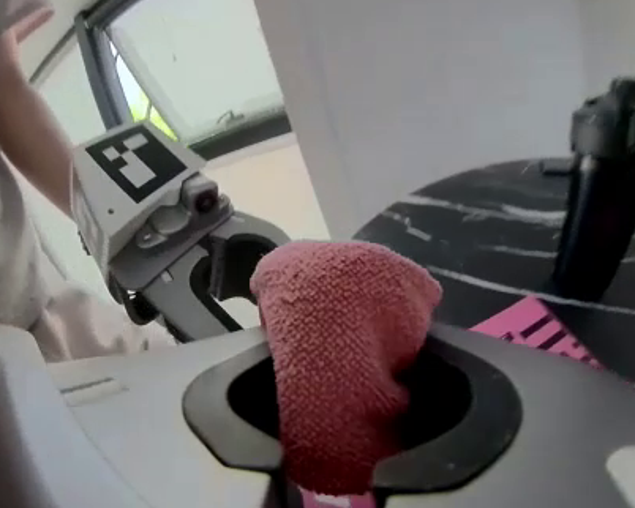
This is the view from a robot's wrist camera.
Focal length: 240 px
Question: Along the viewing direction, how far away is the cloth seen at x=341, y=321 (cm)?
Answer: 6.8 cm.

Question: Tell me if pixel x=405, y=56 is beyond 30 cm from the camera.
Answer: Yes.

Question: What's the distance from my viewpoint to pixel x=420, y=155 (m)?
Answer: Pixel x=420, y=155 sits about 0.612 m away.

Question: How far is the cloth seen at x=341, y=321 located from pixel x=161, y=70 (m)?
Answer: Roughly 1.514 m in a straight line.

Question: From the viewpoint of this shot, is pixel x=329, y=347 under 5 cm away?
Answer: No.

